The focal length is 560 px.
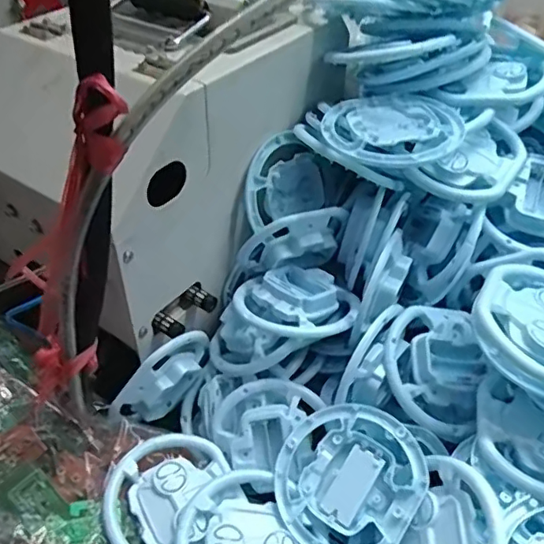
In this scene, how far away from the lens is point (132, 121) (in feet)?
0.686

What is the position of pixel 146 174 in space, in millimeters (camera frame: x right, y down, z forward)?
(-83, -65, 371)

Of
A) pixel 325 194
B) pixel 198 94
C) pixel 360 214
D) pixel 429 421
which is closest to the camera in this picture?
pixel 198 94

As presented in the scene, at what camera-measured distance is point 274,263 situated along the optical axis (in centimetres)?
47.9

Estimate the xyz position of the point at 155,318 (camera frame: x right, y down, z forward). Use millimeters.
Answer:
(-94, 37, 452)

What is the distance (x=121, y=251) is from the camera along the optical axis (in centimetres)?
38.5

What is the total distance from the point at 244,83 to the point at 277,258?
0.143 m

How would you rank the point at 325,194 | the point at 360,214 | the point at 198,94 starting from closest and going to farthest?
the point at 198,94
the point at 360,214
the point at 325,194

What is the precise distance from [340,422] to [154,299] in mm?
172

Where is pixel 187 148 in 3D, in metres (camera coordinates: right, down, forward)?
(-0.060, -0.088, 0.400)

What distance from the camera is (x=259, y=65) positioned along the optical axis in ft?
1.432

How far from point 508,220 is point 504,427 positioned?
0.549ft

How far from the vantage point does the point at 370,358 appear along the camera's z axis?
1.425 ft

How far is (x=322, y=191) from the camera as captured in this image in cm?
52.7

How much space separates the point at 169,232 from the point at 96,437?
0.173m

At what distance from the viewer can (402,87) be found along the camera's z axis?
483 millimetres

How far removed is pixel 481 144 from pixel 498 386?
0.186m

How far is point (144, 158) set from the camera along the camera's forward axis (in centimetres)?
36.1

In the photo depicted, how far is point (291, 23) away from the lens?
0.477 meters

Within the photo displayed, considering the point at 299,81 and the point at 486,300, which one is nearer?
the point at 486,300

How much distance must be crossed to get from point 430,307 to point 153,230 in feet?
0.736

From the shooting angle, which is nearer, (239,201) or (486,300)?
(486,300)
